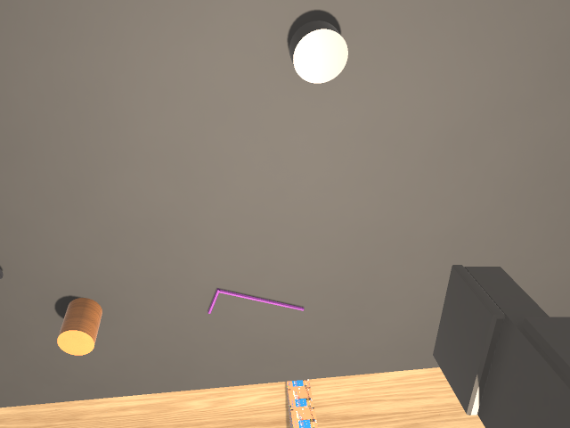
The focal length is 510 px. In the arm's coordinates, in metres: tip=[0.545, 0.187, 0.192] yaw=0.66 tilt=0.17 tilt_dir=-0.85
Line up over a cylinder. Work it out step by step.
Cylinder: at (318, 52)
Spot straight below the gripper: (199, 2)
Offset right in the picture ~ 0.075 m
Offset up in the picture ~ -0.026 m
Picture right, in the arm's axes = (cos(yaw), sin(yaw)) = (cos(0.66), sin(0.66)) = (0.790, 0.613)
Picture up, in the arm's axes = (-sin(yaw), cos(yaw)) = (-0.613, 0.790)
Move = offset right * picture right + offset up * picture up = 0.075 * (0.790, 0.613) + (-0.026) * (-0.613, 0.790) = (0.075, 0.025) m
Goal = tip + move = (0.545, 0.187) + (0.075, 0.025) = (0.620, 0.212) m
Distance to move = sqrt(0.075**2 + 0.025**2) = 0.079 m
Already lined up (within 0.02 m)? 0.079 >= 0.02, so no
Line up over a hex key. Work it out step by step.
Hex key: at (250, 298)
Spot straight below the gripper: (199, 2)
Offset right in the picture ~ 0.040 m
Offset up in the picture ~ -0.255 m
Picture right, in the arm's axes = (cos(yaw), sin(yaw)) = (cos(0.66), sin(0.66)) = (0.790, 0.613)
Picture up, in the arm's axes = (-sin(yaw), cos(yaw)) = (-0.613, 0.790)
Move = offset right * picture right + offset up * picture up = 0.040 * (0.790, 0.613) + (-0.255) * (-0.613, 0.790) = (0.188, -0.177) m
Goal = tip + move = (0.545, 0.187) + (0.188, -0.177) = (0.733, 0.010) m
Distance to move = sqrt(0.188**2 + (-0.177)**2) = 0.258 m
Already lined up (within 0.02 m)? 0.258 >= 0.02, so no
